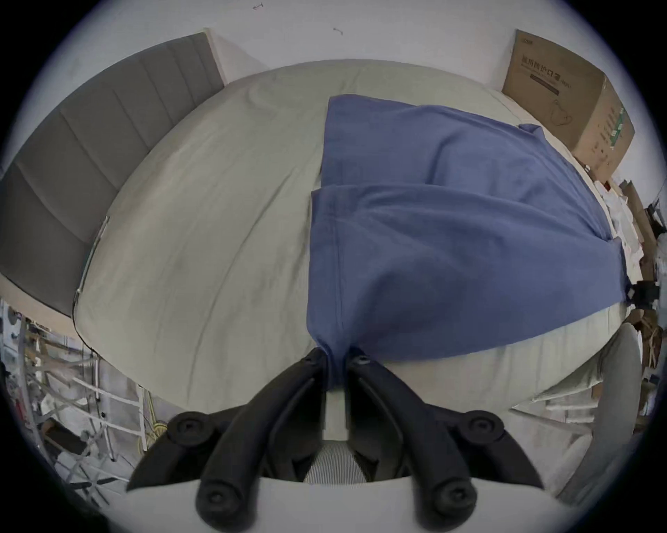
Of the surface at (337, 112) and the surface at (206, 293), the lower depth value goes to the surface at (206, 293).
The distance separating the surface at (446, 124) and the surface at (337, 112) is roughly 15.9 cm.
The surface at (296, 337) is at a depth of 11.2 cm.
In camera coordinates, the surface at (228, 172) has a depth of 19.0 cm.
The image puts the surface at (408, 297) at a depth of 11.2 cm.
The camera is separated from the surface at (280, 249) by 13.8 cm.
The 3D distance between the surface at (206, 293) and the surface at (280, 249) comes to 6.7 cm.
